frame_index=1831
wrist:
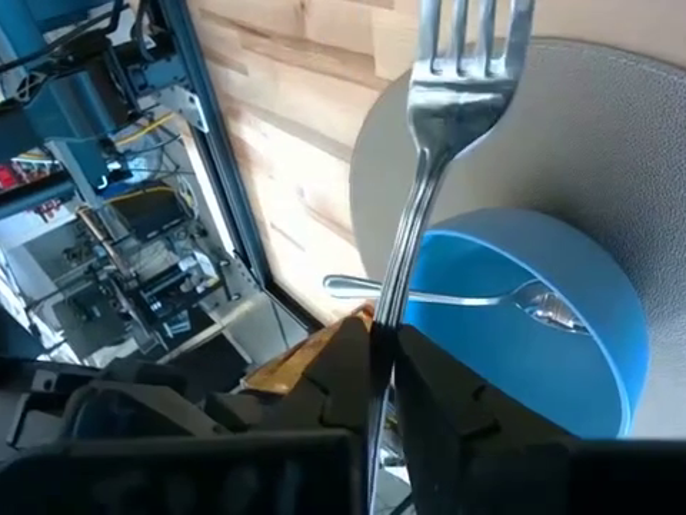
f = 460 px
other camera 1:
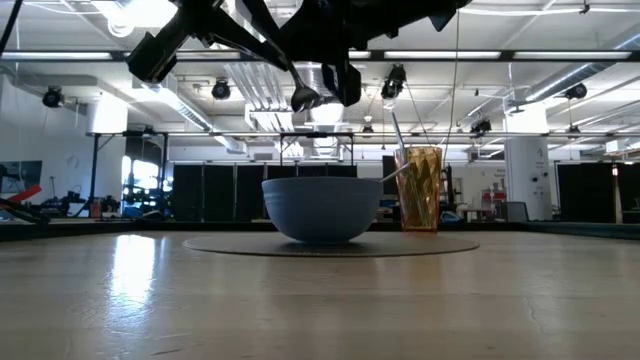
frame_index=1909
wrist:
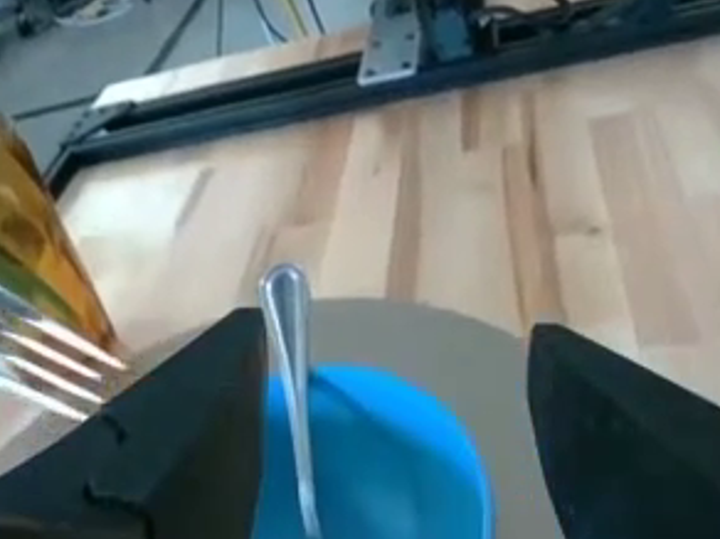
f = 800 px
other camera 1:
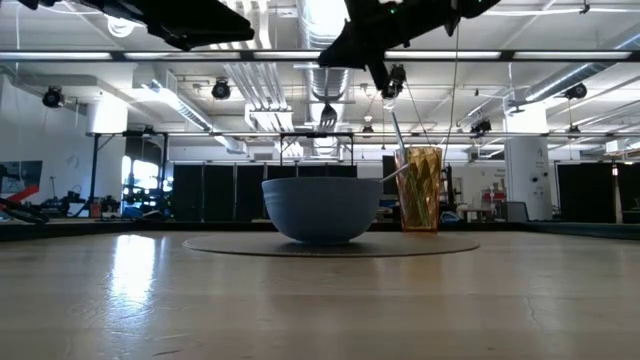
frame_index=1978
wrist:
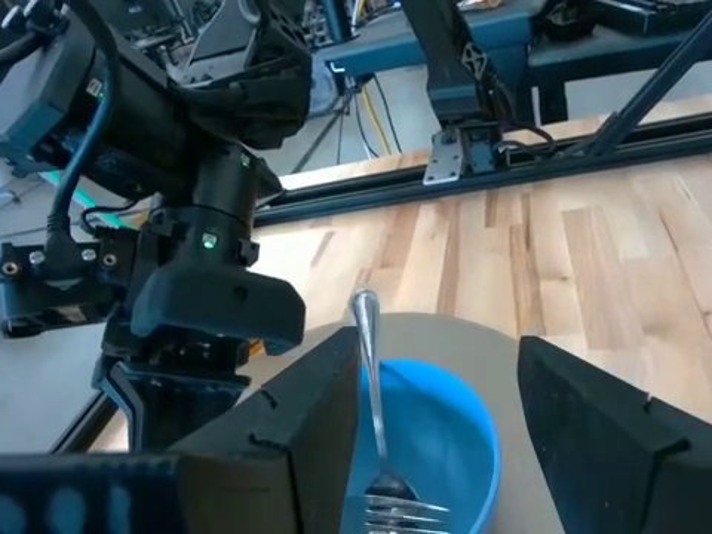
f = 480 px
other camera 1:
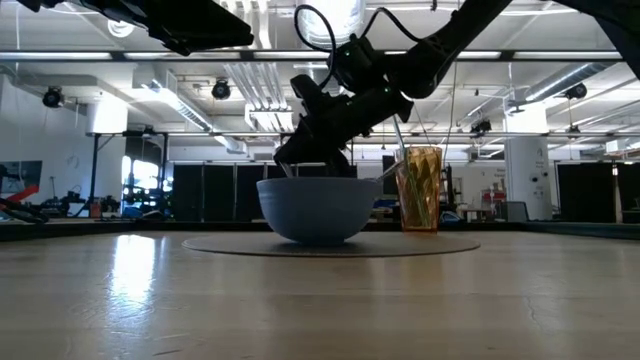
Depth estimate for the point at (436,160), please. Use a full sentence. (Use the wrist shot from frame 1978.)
From where the picture was taken, the point at (436,160) is about 64.7 cm away.
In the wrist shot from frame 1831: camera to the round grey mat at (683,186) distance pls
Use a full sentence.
The round grey mat at (683,186) sits 19.9 cm from the camera.
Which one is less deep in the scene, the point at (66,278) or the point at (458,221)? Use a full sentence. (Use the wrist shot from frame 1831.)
In the comparison between the point at (66,278) and the point at (458,221), the closer to the camera is the point at (458,221).
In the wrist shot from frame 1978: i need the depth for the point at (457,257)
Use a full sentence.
In camera coordinates, the point at (457,257) has a depth of 52.1 cm.
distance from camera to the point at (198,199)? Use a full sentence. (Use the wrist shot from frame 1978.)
The point at (198,199) appears at a camera distance of 25.6 cm.
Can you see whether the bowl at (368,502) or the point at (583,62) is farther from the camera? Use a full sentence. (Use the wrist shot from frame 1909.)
Between the point at (583,62) and the bowl at (368,502), the one that lies farther from the camera is the point at (583,62).
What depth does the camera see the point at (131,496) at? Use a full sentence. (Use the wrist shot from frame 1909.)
The point at (131,496) lies at roughly 6.2 cm from the camera.
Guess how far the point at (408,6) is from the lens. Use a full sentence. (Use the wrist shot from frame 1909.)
The point at (408,6) has a depth from the camera of 61.8 cm.
